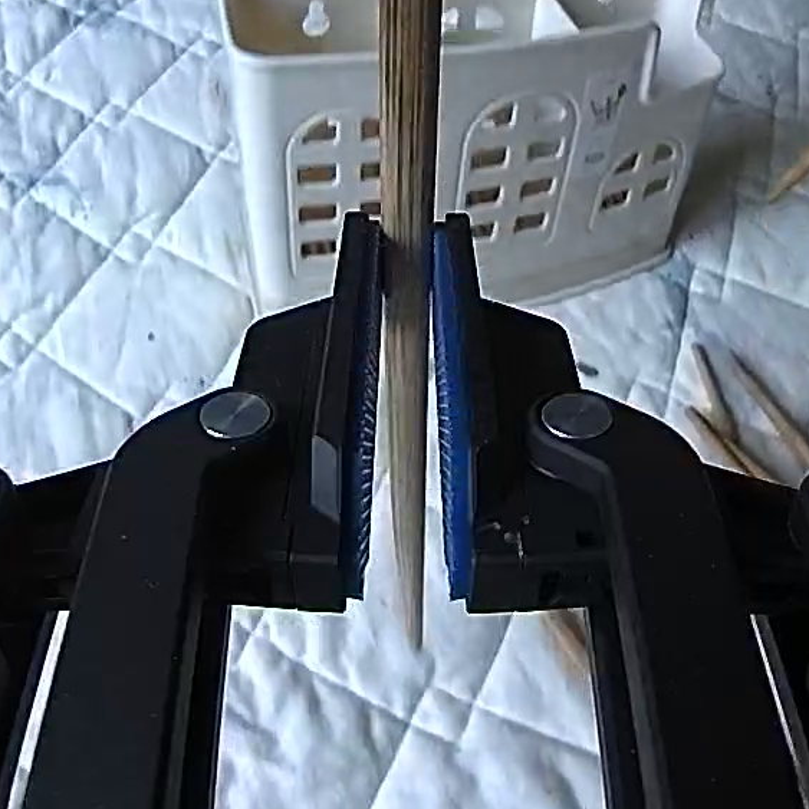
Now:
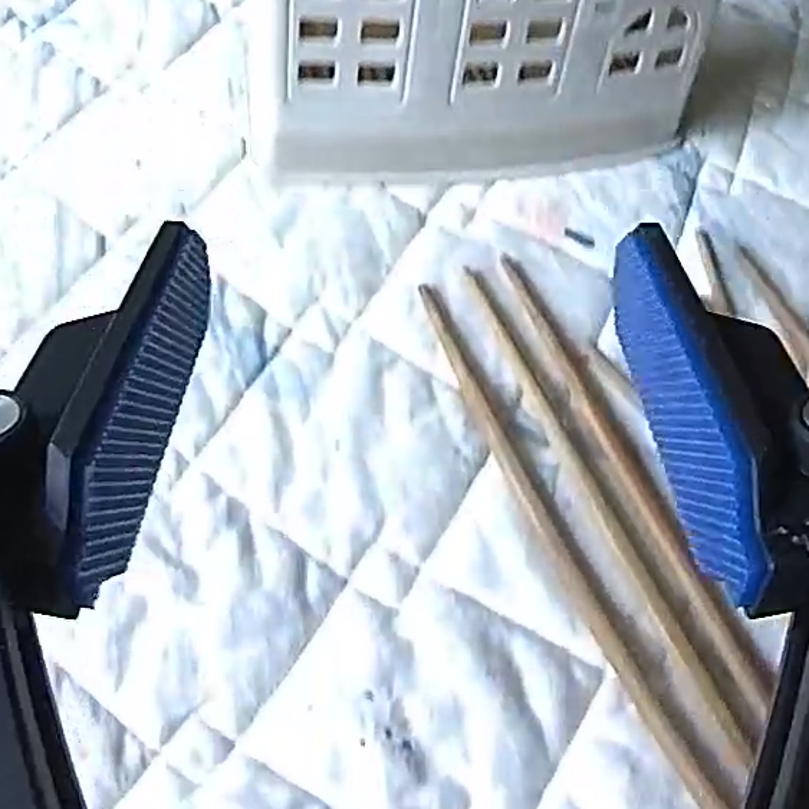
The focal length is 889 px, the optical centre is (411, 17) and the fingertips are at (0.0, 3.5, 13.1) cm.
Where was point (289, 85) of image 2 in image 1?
[293, 262]
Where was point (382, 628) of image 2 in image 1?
[446, 761]
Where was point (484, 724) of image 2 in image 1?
out of view
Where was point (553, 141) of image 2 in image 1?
[550, 276]
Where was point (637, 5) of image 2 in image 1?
[624, 149]
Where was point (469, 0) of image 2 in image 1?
[462, 173]
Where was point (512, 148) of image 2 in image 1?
[510, 288]
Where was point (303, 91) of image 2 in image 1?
[307, 265]
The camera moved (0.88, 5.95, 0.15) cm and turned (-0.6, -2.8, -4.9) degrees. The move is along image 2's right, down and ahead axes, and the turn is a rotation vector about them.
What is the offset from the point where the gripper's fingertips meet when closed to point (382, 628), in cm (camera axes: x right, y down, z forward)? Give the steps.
Same point in image 1: (446, 761)
Lens distortion: too large to triangulate
Estimated depth ≈ 20.4 cm
Right of the camera ≈ -0.8 cm
Down from the camera ≈ 17.0 cm
From the fingertips = (right, down, depth) - fingertips = (-0.8, 17.0, 20.4) - (0.0, 3.5, 13.1) = (-0.8, 13.5, 7.3) cm
Between the fingers? no
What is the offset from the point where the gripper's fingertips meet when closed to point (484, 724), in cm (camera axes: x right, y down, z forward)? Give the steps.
Same point in image 1: out of view, so can't triangulate
Estimated depth ≈ 18.0 cm
Right of the camera ≈ 1.9 cm
Down from the camera ≈ 18.8 cm
From the fingertips = (right, down, depth) - fingertips = (1.9, 18.8, 18.0) - (0.0, 3.5, 13.1) = (1.9, 15.3, 4.9) cm
Between the fingers? no
